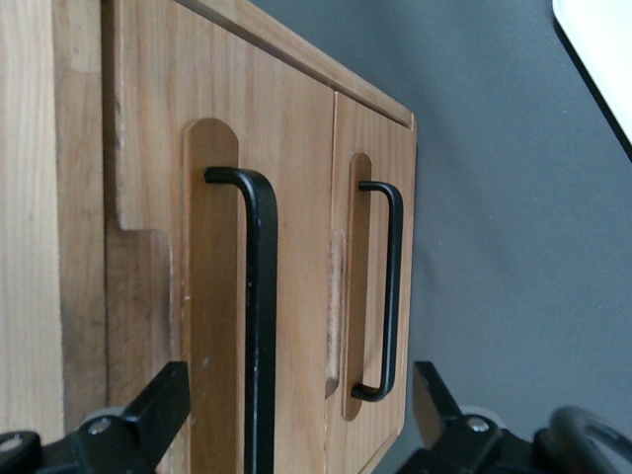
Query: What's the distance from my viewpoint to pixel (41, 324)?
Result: That's 121 millimeters.
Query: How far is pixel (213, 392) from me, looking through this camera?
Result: The depth is 168 millimeters.
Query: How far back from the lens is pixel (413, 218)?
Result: Roughly 399 millimeters from the viewpoint.
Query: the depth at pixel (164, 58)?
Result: Close to 142 millimeters.
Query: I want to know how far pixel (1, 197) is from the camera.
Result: About 130 millimeters from the camera.
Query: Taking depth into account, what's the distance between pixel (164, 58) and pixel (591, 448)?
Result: About 176 millimeters.
